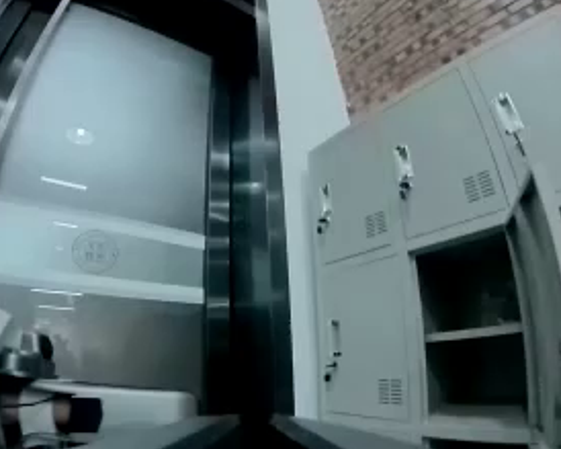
depth separation the spot at pixel 519,341 to the spot at pixel 267,146: 321 millimetres
distance camera to the dark metal post at pixel 236,148: 1222 millimetres
